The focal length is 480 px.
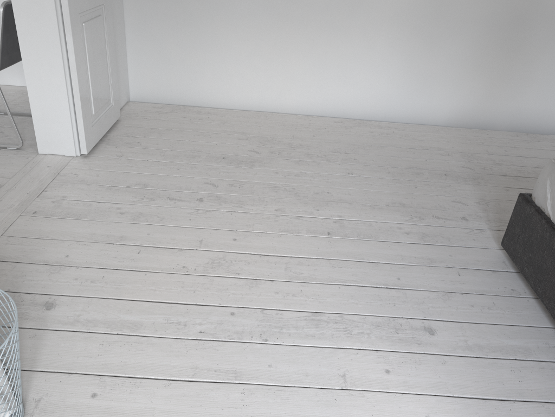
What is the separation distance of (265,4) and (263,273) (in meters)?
2.25

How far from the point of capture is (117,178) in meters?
2.61

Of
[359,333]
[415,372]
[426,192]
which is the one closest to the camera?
[415,372]

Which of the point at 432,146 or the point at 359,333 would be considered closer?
the point at 359,333

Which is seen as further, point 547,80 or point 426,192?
point 547,80

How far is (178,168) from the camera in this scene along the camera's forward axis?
9.10 ft

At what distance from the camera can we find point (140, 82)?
12.2 feet

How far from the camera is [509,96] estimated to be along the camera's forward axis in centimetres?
375

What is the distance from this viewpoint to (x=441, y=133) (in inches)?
144

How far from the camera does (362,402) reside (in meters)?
1.47

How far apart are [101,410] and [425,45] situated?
325 cm

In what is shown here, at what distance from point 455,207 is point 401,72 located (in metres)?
1.46

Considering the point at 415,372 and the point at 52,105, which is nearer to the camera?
the point at 415,372

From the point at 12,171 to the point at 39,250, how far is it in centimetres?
82

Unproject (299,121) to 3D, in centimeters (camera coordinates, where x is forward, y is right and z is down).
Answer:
(363, 17, -64)

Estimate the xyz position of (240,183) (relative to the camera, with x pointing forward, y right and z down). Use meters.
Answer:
(2.68, -0.21, -0.13)

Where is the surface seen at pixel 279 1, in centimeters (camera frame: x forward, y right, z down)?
(343, 2, -146)

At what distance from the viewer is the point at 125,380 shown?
1.47 meters

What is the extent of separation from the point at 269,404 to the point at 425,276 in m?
0.95

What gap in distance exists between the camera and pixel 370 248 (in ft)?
7.26

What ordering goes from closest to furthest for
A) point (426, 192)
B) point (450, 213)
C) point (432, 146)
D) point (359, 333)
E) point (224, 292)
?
point (359, 333)
point (224, 292)
point (450, 213)
point (426, 192)
point (432, 146)

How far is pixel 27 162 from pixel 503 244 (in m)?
2.53

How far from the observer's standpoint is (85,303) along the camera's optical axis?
1.75 m
